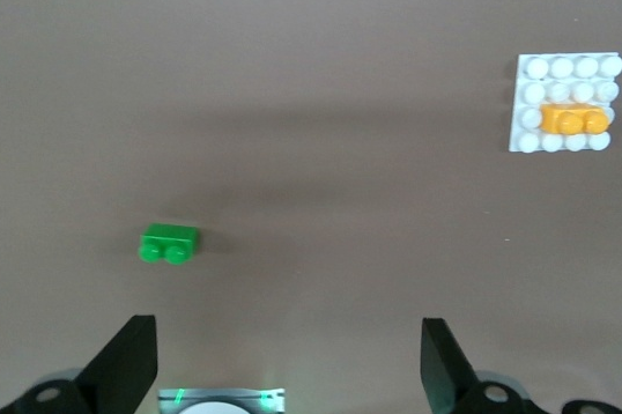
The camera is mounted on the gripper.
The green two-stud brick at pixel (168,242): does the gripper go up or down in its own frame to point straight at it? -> It's down in the gripper's frame.
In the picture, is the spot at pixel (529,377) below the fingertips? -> Yep.
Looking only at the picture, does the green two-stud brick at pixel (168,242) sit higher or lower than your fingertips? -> The green two-stud brick at pixel (168,242) is higher in the picture.
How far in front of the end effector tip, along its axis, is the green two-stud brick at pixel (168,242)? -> 39.9 centimeters ahead.
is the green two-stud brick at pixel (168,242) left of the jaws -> Yep
